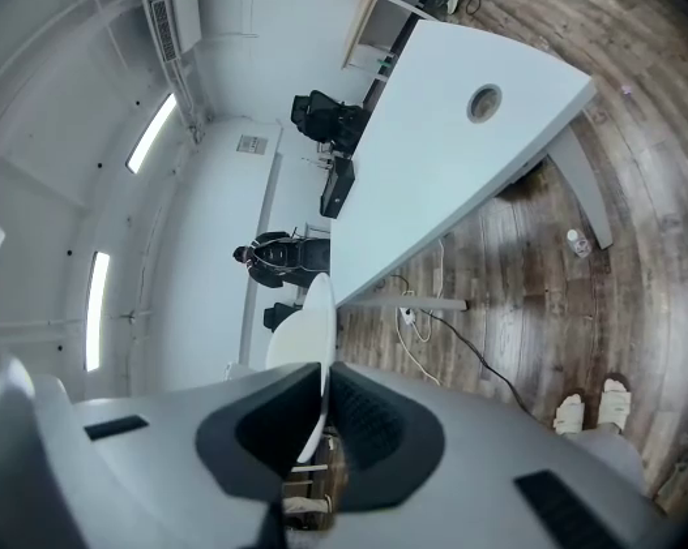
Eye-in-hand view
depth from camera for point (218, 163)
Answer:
9 feet
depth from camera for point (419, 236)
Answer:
1 foot
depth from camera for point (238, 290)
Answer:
9 feet
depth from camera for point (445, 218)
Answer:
1 foot
